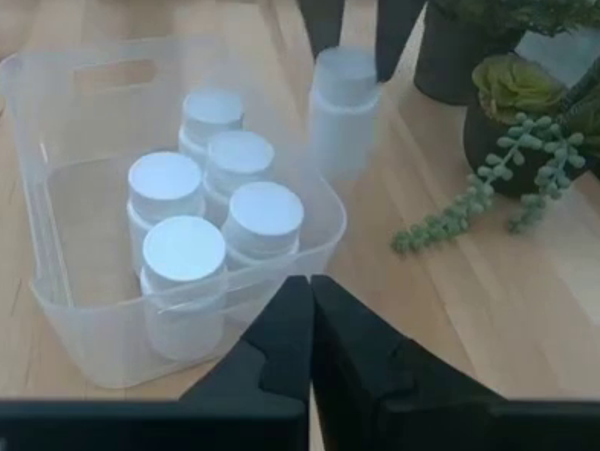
- Please estimate how far the point at <539, 132> lies from the point at <376, 404>.
Options: 33.2 centimetres | 19.2 centimetres
- 33.2 centimetres
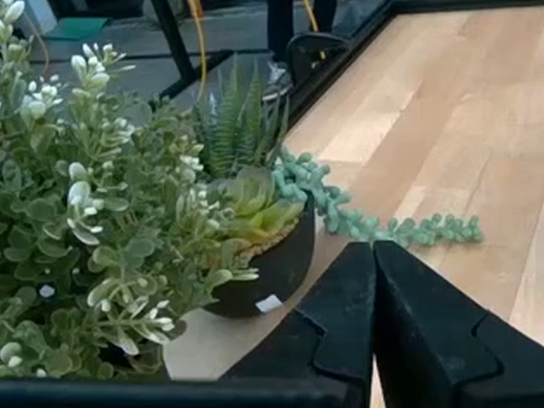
- Please estimate how far the trailing sprig at <429, 230> lies from the point at <358, 312>.
Options: 18.8 centimetres | 29.3 centimetres
- 29.3 centimetres
